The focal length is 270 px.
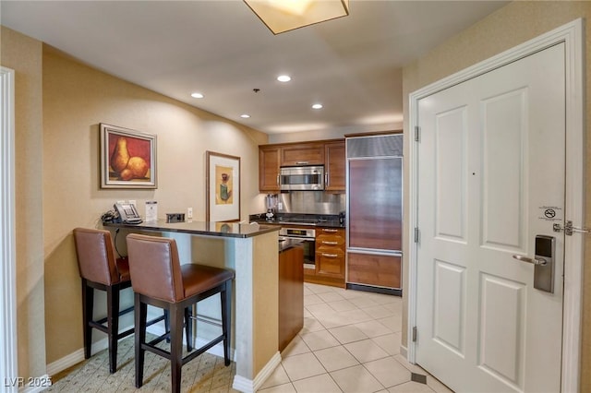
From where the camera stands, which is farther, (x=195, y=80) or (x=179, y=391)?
(x=195, y=80)

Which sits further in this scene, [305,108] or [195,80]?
[305,108]

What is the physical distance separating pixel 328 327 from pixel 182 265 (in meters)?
1.59

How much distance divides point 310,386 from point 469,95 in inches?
88.0

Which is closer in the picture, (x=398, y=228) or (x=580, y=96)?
(x=580, y=96)

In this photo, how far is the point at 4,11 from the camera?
1.56 meters

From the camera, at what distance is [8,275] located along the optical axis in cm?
170

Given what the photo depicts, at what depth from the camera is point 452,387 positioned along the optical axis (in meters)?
1.86

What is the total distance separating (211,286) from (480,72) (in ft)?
7.28

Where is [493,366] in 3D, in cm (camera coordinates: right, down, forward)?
(119, 103, 162)

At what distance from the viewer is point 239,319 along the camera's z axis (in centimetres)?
187

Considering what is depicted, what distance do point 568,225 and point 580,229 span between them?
5cm

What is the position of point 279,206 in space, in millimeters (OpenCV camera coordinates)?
(-308, 185, 5141)

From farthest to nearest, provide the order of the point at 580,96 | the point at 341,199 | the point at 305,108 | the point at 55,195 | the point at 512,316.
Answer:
the point at 341,199, the point at 305,108, the point at 55,195, the point at 512,316, the point at 580,96

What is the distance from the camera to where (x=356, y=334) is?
2.63 metres

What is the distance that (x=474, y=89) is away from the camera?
1.70 meters

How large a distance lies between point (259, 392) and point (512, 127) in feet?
7.49

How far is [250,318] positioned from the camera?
1.84 m

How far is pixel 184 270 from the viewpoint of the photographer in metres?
2.08

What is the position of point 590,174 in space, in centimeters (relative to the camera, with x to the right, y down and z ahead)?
(133, -10, 121)

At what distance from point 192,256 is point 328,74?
2016 millimetres

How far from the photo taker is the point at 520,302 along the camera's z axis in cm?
149

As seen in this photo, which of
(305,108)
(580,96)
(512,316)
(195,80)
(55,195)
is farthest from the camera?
(305,108)
